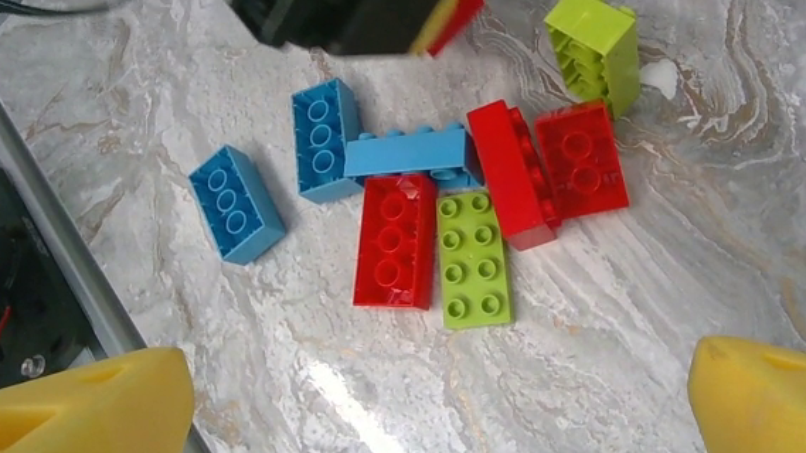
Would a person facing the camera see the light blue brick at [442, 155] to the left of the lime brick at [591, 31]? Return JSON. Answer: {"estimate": "no"}
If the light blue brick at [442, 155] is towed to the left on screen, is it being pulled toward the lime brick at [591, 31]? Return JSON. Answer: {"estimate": "no"}
